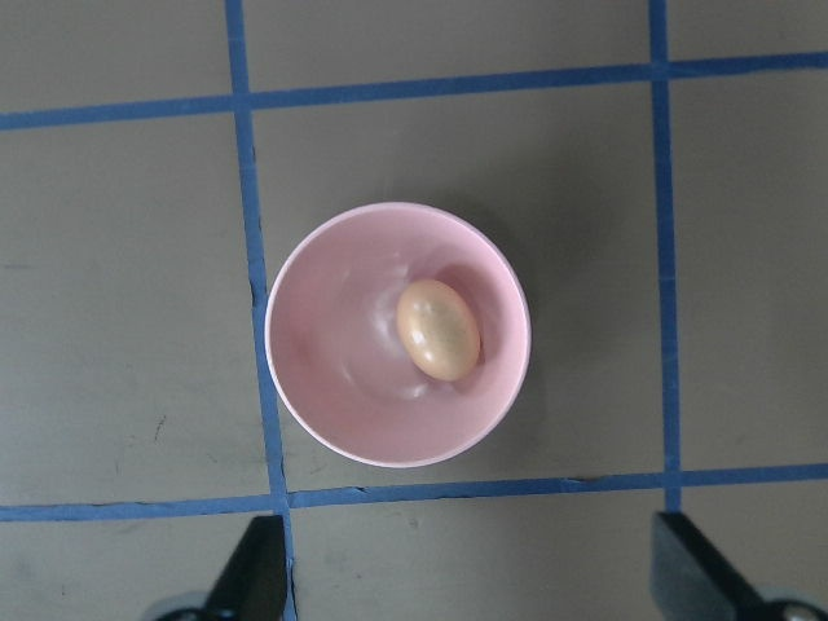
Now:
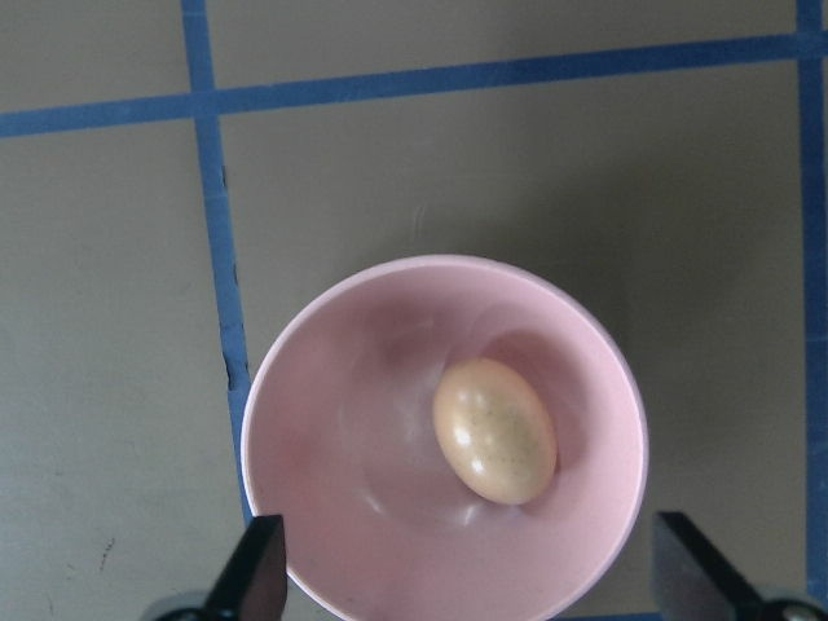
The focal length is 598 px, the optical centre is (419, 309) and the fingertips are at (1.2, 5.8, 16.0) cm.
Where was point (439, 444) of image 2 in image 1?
[401, 340]
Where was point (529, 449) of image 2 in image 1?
[460, 343]
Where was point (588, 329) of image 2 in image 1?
[498, 261]
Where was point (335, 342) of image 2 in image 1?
[329, 264]
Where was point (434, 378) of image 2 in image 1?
[399, 298]
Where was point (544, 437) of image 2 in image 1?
[469, 335]
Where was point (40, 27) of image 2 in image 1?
[128, 46]
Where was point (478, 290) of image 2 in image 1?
[428, 232]
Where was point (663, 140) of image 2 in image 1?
[558, 135]
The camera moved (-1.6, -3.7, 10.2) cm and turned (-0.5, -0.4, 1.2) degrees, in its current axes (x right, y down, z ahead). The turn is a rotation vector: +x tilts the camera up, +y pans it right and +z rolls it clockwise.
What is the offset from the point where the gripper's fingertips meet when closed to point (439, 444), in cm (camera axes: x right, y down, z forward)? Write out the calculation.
Match in image 1: (401, 340)
Lens distortion: small
Without the rotation = (401, 340) rotated by (0.5, 0.4, -1.2) degrees = (406, 335)
Parallax in y = 335 - 444 = -109 px
Pixels from centre = 335 - 309 = 26 px
Depth = (focal length * move down - pixels from centre * move ahead) / parallax = (598 * (-3.7) - 26 * 10.2) / (-109) = (-2212.6 - 265.2) / (-109) = -2477.8 / (-109) = 22.7 cm
Right of the camera = (x - centre x) * depth / focal length = (439 - 419) * 22.7 / 598 = 0.8 cm
Down from the camera = (y - centre y) * depth / focal length = (444 - 309) * 22.7 / 598 = 5.1 cm
From the fingertips = (right, down, depth) - fingertips = (0.8, 5.1, 22.7) - (1.2, 5.8, 16.0) = (-0.4, -0.7, 6.7) cm
Between the fingers? no
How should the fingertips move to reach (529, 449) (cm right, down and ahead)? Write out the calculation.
Match in image 1: (460, 343)
Lens distortion: small
Without the rotation = (460, 343) rotated by (0.5, 0.4, -1.2) degrees = (465, 337)
Parallax in y = 337 - 449 = -112 px
Pixels from centre = 337 - 309 = 28 px
Depth = (focal length * move down - pixels from centre * move ahead) / parallax = (598 * (-3.7) - 28 * 10.2) / (-112) = (-2212.6 - 285.6) / (-112) = -2498.2 / (-112) = 22.3 cm
Right of the camera = (x - centre x) * depth / focal length = (529 - 419) * 22.3 / 598 = 4.1 cm
Down from the camera = (y - centre y) * depth / focal length = (449 - 309) * 22.3 / 598 = 5.2 cm
From the fingertips = (right, down, depth) - fingertips = (4.1, 5.2, 22.3) - (1.2, 5.8, 16.0) = (2.9, -0.6, 6.3) cm
Between the fingers? no
